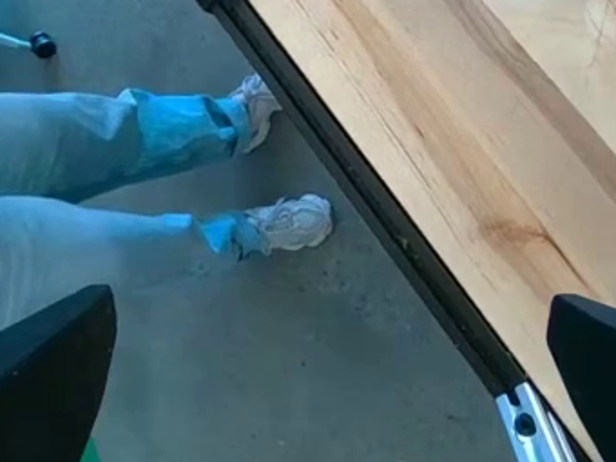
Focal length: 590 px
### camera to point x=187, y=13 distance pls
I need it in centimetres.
That's 137.5 cm.

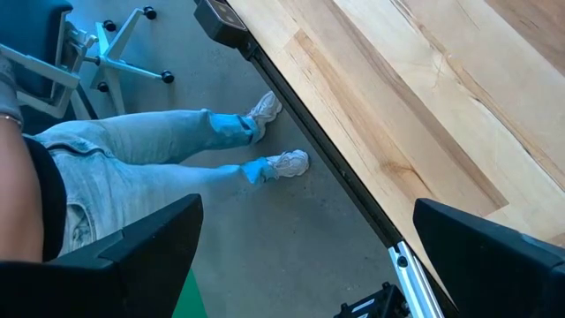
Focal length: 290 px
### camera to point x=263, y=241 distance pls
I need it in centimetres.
That's 138.8 cm.

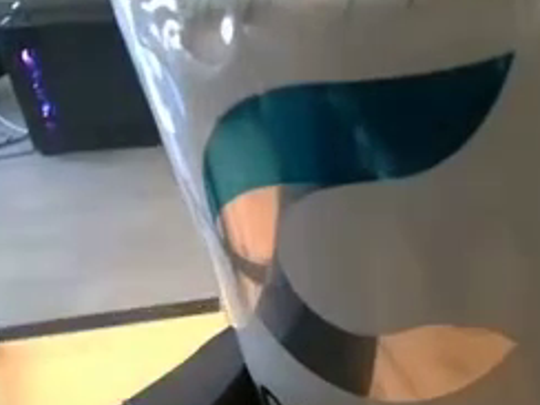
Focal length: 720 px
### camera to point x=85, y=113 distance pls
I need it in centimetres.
That's 283.7 cm.

